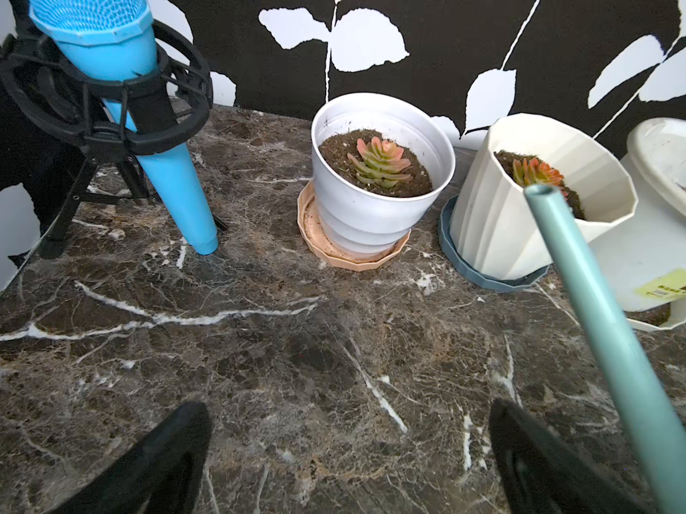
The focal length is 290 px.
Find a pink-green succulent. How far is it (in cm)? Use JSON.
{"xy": [382, 163], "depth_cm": 27.1}
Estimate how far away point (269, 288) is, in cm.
29.2
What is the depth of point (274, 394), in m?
0.243
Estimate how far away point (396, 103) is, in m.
0.291
